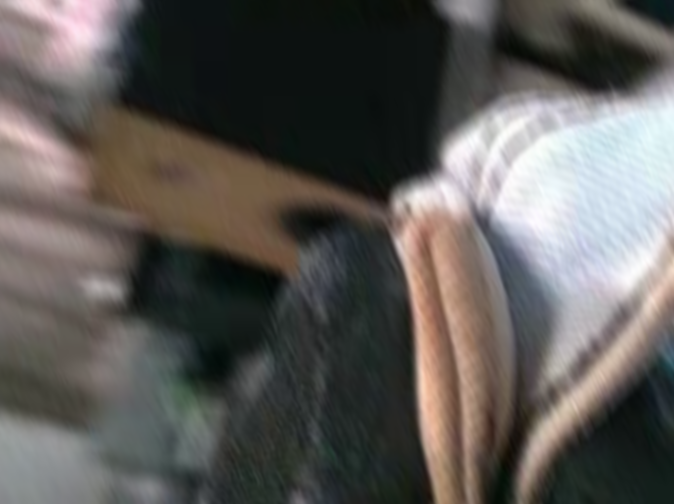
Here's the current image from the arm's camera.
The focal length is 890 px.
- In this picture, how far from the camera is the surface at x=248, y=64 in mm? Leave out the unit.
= 875
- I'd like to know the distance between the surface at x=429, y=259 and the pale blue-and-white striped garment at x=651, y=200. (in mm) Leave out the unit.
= 18
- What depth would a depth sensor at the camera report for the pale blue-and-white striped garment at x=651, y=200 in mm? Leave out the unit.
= 67
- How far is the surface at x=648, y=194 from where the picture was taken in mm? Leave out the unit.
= 67
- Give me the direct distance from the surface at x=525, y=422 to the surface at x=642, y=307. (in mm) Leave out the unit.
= 12
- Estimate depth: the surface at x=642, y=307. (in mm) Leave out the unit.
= 63
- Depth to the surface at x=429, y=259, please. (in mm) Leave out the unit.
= 67
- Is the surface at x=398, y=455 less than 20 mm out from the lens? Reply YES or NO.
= NO.
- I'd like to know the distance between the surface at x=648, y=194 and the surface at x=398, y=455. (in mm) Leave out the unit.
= 28
